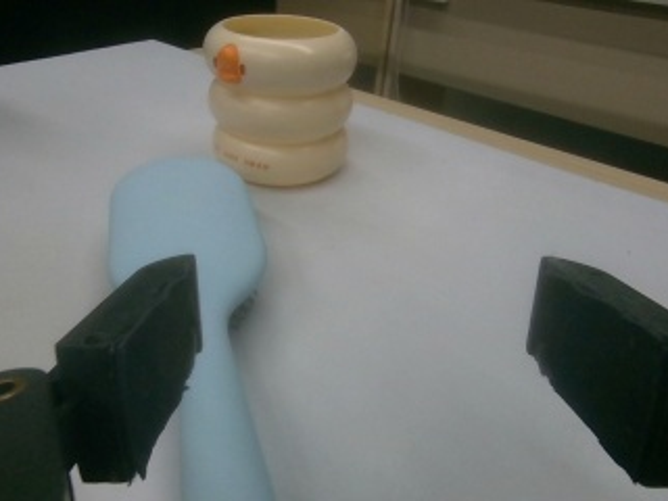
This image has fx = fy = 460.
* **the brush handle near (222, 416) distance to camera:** 14.8 cm
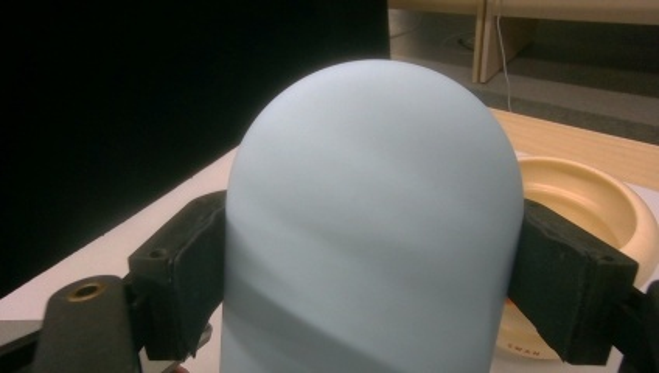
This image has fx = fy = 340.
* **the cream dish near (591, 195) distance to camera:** 20.7 cm
